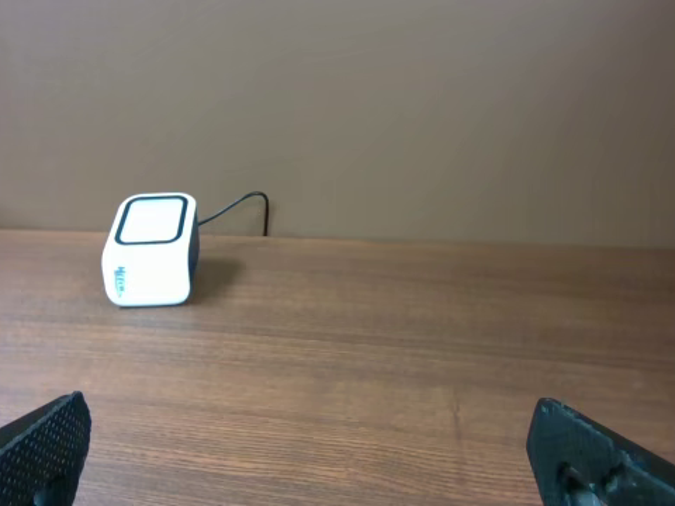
How far off is pixel (350, 217) from whoever took this picture?
Around 0.623 m.
Tell me the distance from the viewpoint to pixel (529, 340).
Around 0.432 m.
Of the two, pixel (312, 398) and pixel (367, 93), which is closest to the camera?
Pixel (312, 398).
Depth of pixel (362, 114) from the viewer?
Around 0.560 m.
Give me the range from the camera to pixel (532, 99).
Around 0.541 m.
Where along the depth axis is pixel (273, 263), counting from the camera?
Around 0.564 m.
Estimate how far pixel (362, 114) lies from pixel (350, 217) in the physical scene.
Around 0.136 m.
What's the as-the-crow-flies distance from pixel (273, 263) to pixel (529, 340)?
Around 0.297 m.
